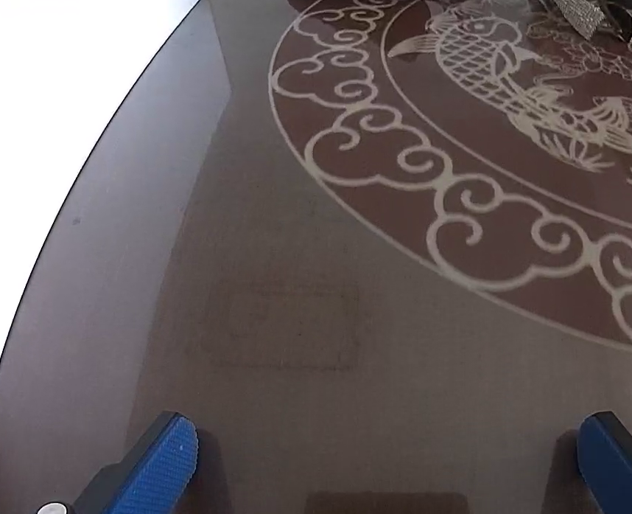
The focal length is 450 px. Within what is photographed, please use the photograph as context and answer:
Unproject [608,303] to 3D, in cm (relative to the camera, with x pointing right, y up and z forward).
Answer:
(9.1, -1.4, 12.1)

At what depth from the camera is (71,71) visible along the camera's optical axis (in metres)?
0.182

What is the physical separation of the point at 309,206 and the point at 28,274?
11.8 centimetres

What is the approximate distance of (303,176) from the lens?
16.7 cm

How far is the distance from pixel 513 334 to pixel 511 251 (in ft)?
0.098

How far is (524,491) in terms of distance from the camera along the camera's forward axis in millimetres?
96

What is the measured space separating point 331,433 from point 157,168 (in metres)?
0.130

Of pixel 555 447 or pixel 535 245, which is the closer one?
pixel 555 447

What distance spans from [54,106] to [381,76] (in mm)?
152

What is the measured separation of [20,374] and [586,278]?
0.199m

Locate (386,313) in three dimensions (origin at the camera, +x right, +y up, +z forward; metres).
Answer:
(0.020, -0.016, 0.131)

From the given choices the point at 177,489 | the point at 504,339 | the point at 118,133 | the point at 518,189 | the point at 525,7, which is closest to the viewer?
the point at 177,489

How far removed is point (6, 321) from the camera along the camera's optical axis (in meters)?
0.145

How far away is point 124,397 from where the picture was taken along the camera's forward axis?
0.127 metres

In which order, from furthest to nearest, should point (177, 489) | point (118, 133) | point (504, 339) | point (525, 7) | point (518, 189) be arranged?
1. point (525, 7)
2. point (118, 133)
3. point (518, 189)
4. point (504, 339)
5. point (177, 489)

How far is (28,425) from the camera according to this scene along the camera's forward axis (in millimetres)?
125

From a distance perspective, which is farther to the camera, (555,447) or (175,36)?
(175,36)

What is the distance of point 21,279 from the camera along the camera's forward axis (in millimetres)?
155

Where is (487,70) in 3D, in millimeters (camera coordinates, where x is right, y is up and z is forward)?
(80, 92, 196)

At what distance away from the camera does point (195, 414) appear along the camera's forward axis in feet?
0.397

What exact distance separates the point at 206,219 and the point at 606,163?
0.520ft

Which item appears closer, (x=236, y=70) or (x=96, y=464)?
(x=96, y=464)

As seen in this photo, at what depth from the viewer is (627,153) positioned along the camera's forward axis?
0.156m
